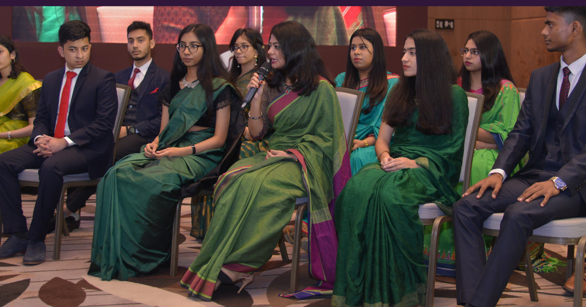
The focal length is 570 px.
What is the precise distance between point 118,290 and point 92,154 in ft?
3.36

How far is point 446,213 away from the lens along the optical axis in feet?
8.27

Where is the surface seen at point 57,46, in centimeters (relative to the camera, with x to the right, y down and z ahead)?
(-251, -114, 615)

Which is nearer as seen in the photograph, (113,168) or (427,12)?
(113,168)

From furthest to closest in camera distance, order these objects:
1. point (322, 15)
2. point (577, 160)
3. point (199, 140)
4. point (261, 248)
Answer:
point (322, 15)
point (199, 140)
point (261, 248)
point (577, 160)

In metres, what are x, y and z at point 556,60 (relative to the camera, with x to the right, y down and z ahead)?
(3.17, -1.12, 6.81)

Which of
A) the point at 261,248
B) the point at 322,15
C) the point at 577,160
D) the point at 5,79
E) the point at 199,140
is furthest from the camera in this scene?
the point at 322,15

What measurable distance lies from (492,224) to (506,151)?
1.38 feet

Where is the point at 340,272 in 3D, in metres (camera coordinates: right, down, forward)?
(0.21, 0.52, 2.45)

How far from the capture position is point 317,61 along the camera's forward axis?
300 centimetres

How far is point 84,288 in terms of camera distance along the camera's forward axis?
109 inches

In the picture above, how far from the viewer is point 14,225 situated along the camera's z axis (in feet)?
11.1

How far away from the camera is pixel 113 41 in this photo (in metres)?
6.23

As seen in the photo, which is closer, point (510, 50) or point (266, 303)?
point (266, 303)

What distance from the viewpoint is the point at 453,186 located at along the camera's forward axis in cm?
272

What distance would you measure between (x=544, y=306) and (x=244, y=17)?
15.4 feet

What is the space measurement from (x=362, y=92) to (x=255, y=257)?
3.33 feet

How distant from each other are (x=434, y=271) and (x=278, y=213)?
773 mm

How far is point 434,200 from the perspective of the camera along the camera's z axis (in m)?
2.52

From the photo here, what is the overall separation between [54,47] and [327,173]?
4.39 meters

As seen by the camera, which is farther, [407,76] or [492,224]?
[407,76]

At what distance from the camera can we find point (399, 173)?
2.56 m

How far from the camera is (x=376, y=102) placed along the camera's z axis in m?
3.45
